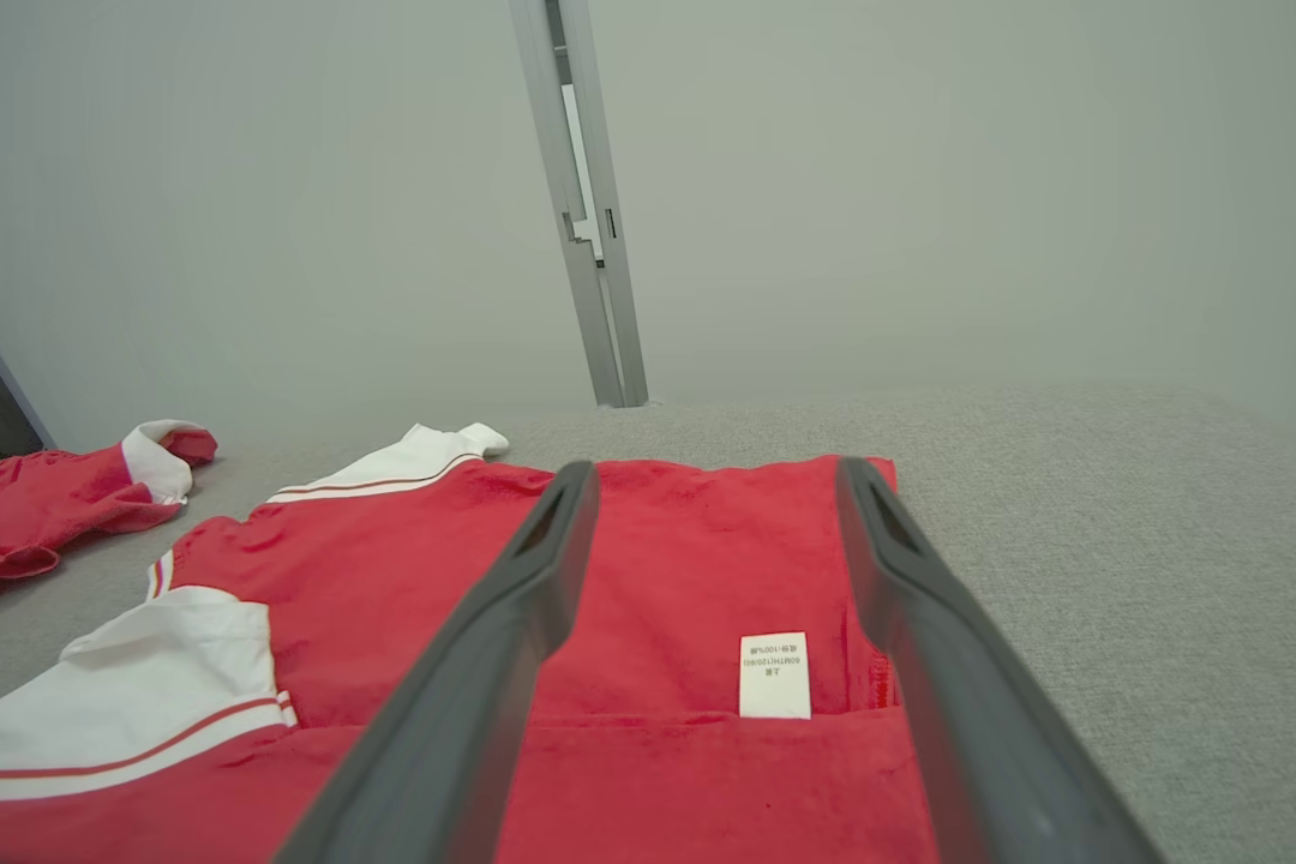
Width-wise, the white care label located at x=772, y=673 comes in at 0.025 m.
